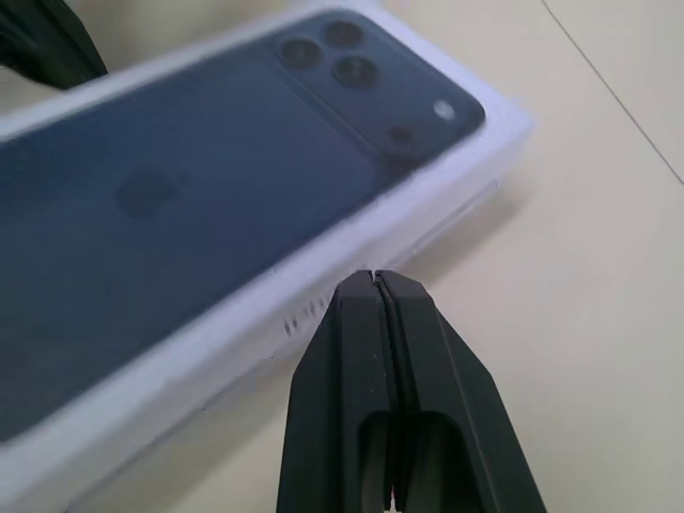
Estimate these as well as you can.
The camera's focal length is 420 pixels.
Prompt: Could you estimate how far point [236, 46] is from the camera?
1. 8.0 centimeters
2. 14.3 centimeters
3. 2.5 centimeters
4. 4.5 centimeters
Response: 2. 14.3 centimeters

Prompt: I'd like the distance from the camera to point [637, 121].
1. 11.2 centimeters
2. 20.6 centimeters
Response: 2. 20.6 centimeters

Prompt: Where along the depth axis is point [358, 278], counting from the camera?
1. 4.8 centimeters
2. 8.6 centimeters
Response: 2. 8.6 centimeters

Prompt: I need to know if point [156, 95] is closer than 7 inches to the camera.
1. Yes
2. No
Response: 1. Yes

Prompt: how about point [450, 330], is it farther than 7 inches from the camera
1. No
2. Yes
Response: 1. No

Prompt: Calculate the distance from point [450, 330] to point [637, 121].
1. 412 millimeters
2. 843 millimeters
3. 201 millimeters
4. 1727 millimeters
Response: 3. 201 millimeters

